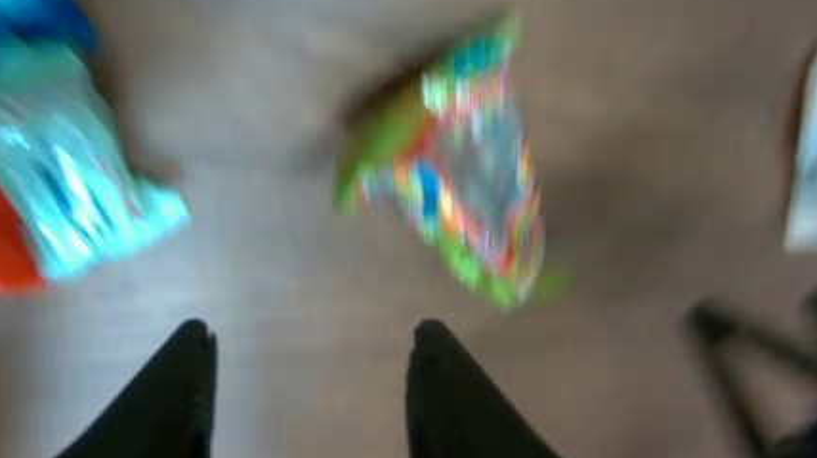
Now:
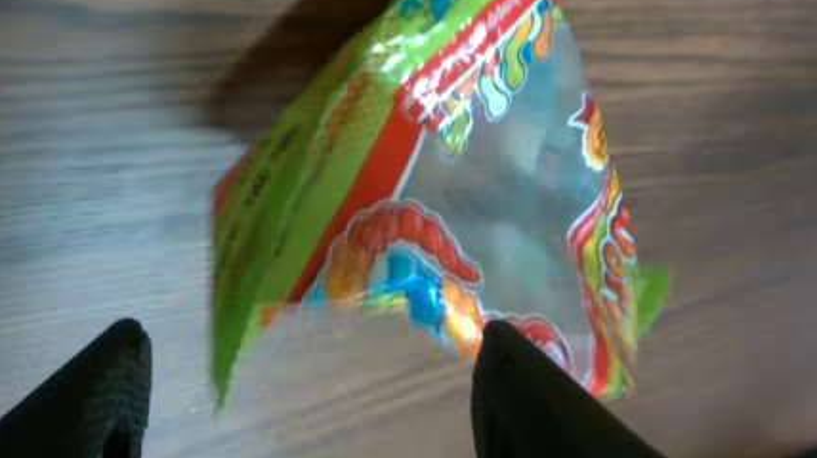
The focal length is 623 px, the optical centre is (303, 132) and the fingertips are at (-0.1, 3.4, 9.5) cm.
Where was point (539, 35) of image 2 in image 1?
[501, 109]
